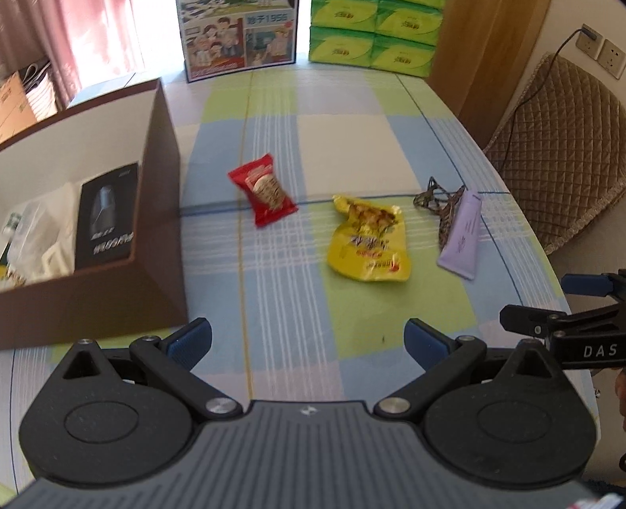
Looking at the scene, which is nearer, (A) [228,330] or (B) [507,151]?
(A) [228,330]

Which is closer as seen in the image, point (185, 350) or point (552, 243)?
point (185, 350)

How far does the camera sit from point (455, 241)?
29.4cm

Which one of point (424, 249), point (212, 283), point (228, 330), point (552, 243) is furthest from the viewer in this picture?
point (552, 243)

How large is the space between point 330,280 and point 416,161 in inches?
8.72

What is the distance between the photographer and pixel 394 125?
0.414m

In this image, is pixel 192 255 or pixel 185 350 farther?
pixel 192 255

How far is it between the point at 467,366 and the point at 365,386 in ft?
0.551

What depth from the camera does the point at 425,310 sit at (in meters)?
0.264

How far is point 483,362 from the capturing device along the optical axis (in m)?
0.080

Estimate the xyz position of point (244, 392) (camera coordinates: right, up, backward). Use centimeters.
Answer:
(-5.5, -11.1, -21.5)

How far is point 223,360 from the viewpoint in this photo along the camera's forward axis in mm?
227

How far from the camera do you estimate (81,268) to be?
208 millimetres

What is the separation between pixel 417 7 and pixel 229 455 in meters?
0.648

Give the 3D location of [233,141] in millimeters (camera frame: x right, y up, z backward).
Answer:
(-107, 152, -367)

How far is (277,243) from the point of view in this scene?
0.292 meters

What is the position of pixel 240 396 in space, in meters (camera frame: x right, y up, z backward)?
(-0.057, -0.114, -0.213)

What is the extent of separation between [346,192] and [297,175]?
6.2 centimetres

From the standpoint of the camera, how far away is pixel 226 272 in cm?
27.1

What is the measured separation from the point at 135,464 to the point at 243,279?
23.5cm

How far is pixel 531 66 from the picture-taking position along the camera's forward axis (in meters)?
0.577

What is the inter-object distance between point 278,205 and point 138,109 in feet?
0.686

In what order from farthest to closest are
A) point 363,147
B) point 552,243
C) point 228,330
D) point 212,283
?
point 552,243 → point 363,147 → point 212,283 → point 228,330
